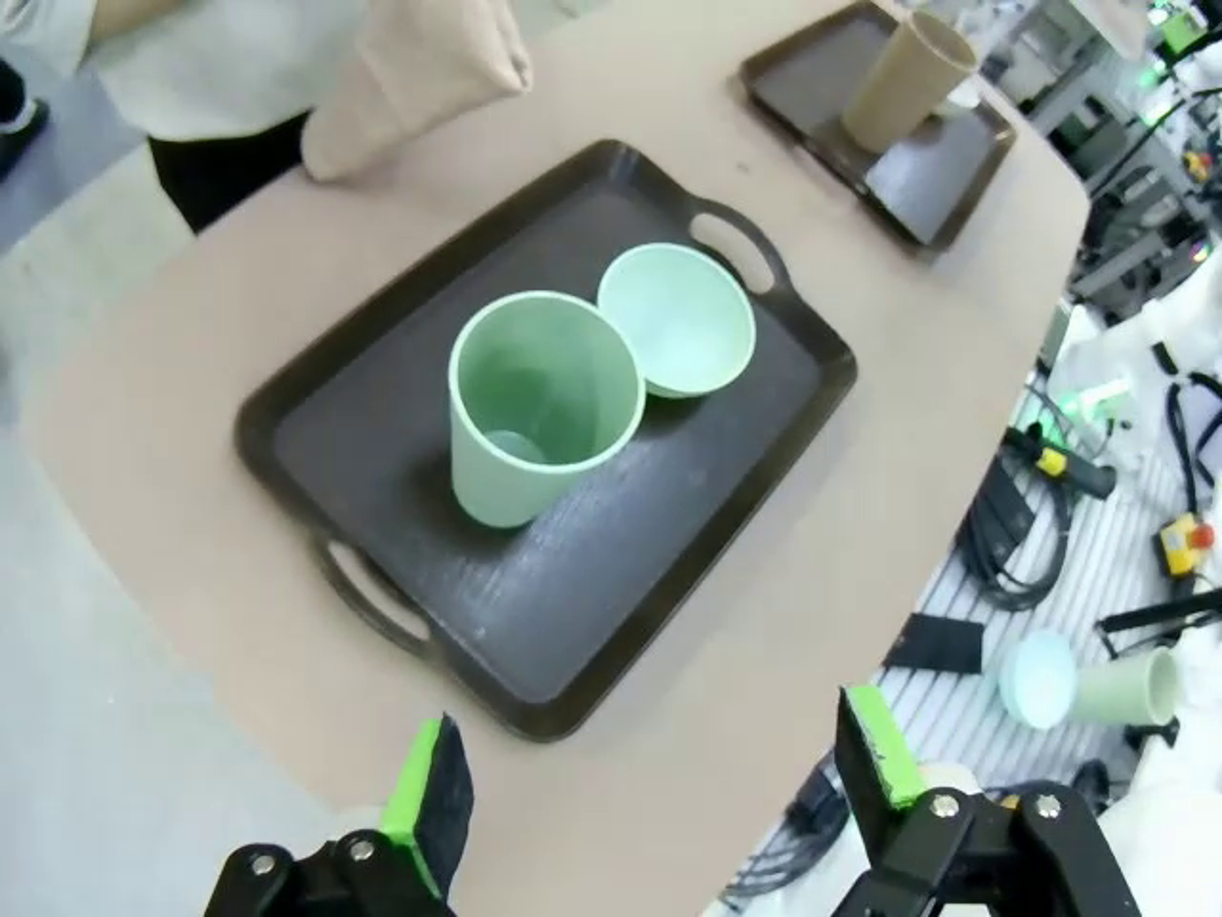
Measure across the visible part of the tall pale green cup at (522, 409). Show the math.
Physical size ≈ 8.4 cm
Opposite edges: (452, 411), (642, 406)
Size in pixels = √((642 − 452)² + (411 − 406)²) = 190 px
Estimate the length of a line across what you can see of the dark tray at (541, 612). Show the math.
Physical size ≈ 28.5 cm
Opposite edges: (394, 281), (717, 556)
Size in pixels = √((717 − 394)² + (556 − 281)²) = 424 px
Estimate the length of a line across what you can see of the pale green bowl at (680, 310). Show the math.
Physical size ≈ 11.2 cm
Opposite edges: (640, 248), (723, 385)
Size in pixels = √((723 − 640)² + (385 − 248)²) = 160 px
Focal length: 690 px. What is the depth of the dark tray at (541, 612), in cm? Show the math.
Depth = focal length × physical size ÷ size in pixels = 690 × 28.5 ÷ 424 = 46.4 cm
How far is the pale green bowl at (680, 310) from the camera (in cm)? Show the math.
Depth = focal length × physical size ÷ size in pixels = 690 × 11.2 ÷ 160 = 48.3 cm
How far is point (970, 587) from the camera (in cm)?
71.3
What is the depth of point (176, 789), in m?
1.001
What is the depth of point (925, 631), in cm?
66.3
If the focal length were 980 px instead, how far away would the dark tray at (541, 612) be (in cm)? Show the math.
Depth = focal length × physical size ÷ size in pixels = 980 × 28.5 ÷ 424 = 65.9 cm
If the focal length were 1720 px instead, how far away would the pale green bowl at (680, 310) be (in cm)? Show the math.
Depth = focal length × physical size ÷ size in pixels = 1720 × 11.2 ÷ 160 = 120.4 cm
